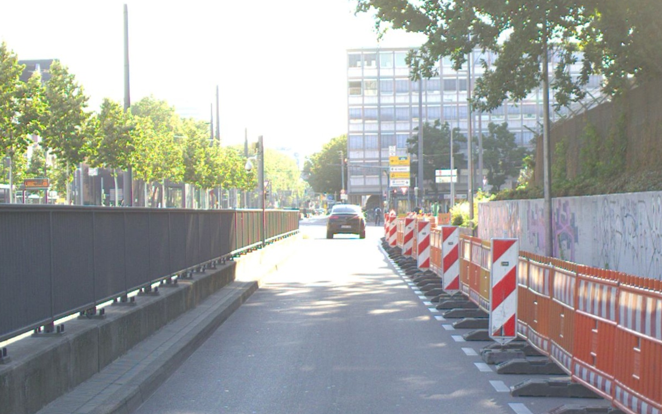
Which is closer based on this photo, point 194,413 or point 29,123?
point 194,413

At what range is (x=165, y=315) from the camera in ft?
65.8

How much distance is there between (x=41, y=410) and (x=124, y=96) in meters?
59.1

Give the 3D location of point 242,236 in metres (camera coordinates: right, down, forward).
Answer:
(-1.71, 0.57, 36.12)

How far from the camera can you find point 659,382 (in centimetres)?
1249

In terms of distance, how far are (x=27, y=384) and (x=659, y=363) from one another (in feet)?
13.8

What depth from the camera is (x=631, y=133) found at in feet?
143

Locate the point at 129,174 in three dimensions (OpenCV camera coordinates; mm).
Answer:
(-7619, -1213, 70843)

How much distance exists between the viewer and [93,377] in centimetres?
1449

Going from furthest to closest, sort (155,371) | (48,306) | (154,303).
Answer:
(154,303) > (155,371) > (48,306)

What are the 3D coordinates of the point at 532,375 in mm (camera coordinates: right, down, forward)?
(1957, 1626, 18108)

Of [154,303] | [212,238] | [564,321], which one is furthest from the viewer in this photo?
[212,238]

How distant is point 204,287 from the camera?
2494 centimetres

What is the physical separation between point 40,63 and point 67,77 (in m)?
9.93

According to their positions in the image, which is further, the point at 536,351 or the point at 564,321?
the point at 536,351

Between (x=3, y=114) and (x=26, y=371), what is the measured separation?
29807 mm

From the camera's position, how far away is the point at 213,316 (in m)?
24.2

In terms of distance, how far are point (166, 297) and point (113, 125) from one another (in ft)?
133

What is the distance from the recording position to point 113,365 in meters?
15.8

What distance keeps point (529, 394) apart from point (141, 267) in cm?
518

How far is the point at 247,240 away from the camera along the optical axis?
37305mm

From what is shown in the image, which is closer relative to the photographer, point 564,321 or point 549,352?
point 564,321

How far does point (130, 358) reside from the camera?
1689 cm
